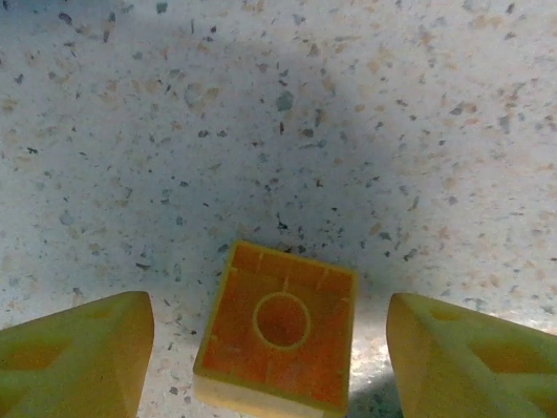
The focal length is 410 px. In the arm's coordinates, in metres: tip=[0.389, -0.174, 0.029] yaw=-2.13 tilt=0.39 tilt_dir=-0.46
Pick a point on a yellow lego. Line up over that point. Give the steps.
Yellow lego: at (275, 350)
Going straight down, the gripper lands at: (267, 315)
Gap right in the image ~ 0.002 m
Gap up in the image ~ -0.006 m
Image right, in the arm's axes = (cos(yaw), sin(yaw)) = (cos(-2.13), sin(-2.13)) = (-0.531, -0.848)
Image up, in the arm's axes = (-sin(yaw), cos(yaw)) = (0.848, -0.531)
Move = gap right * image right + gap up * image up = 0.002 * (-0.531, -0.848) + (-0.006) * (0.848, -0.531) = (-0.006, 0.001) m
Target = tip + move = (0.389, -0.174) + (-0.006, 0.001) = (0.383, -0.173) m
Distance to move = sqrt((-0.006)**2 + 0.001**2) = 0.006 m
Already lined up (within 0.02 m)? 0.006 < 0.02, so yes
